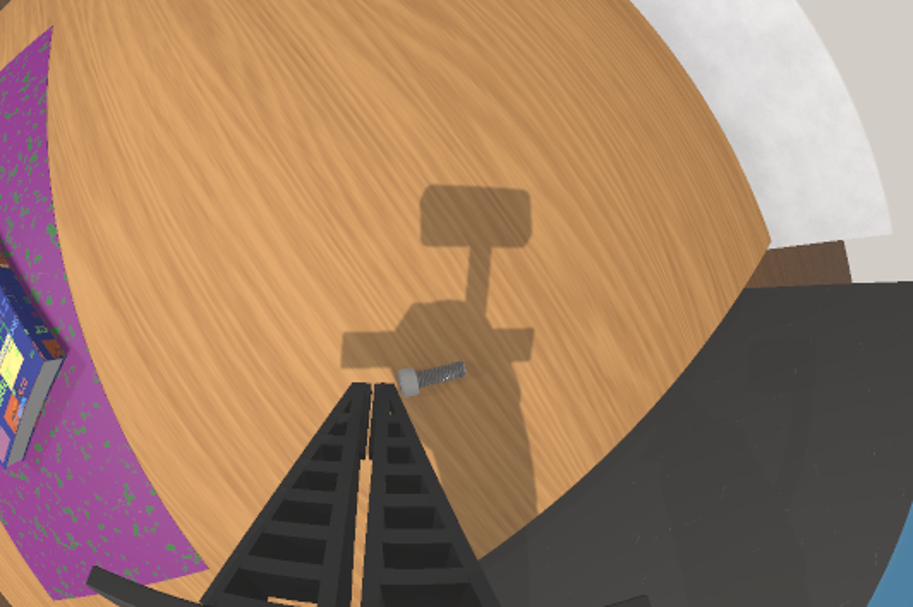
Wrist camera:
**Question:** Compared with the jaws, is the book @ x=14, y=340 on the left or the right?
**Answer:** left

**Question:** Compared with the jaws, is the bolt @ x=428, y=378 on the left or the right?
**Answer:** right

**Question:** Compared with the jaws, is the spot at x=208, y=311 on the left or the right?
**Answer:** left

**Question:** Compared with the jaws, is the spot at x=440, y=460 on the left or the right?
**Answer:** right

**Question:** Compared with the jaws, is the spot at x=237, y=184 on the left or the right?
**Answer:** left

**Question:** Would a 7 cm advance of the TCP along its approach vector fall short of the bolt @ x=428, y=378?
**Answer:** yes

